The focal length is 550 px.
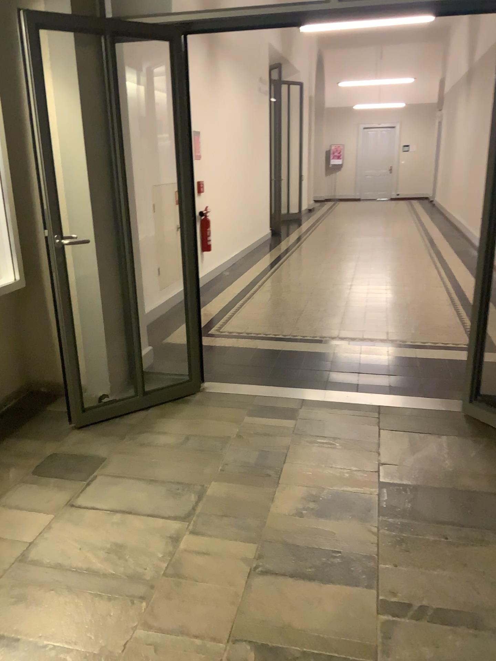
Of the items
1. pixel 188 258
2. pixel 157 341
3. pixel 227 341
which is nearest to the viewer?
pixel 188 258

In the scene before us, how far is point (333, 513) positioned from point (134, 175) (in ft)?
11.2

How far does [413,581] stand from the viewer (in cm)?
194

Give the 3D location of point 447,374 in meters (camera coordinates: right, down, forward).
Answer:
(1.35, 0.34, 3.71)

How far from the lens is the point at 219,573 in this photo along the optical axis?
1989 mm

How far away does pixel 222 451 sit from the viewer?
2.81 metres

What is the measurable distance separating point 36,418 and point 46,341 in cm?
55

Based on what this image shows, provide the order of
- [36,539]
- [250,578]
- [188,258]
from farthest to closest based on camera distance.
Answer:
[188,258] → [36,539] → [250,578]

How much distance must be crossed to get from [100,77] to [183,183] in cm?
73

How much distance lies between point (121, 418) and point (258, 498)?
1.11 m

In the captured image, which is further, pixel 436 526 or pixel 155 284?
pixel 155 284

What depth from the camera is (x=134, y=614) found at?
1.82 meters

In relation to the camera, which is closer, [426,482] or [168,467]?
[426,482]

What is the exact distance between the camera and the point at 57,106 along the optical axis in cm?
266

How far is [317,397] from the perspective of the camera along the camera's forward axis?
339 centimetres

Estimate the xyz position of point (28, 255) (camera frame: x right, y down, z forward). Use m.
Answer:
(-1.32, -0.41, 3.33)

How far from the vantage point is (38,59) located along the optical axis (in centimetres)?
257

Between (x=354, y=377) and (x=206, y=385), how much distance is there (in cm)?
98

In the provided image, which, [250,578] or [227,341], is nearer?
[250,578]

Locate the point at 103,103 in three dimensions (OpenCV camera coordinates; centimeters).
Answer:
(-81, -124, 311)

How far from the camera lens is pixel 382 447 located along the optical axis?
2818 millimetres

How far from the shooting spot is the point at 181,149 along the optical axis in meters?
3.09

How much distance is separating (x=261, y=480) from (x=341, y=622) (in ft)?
2.80
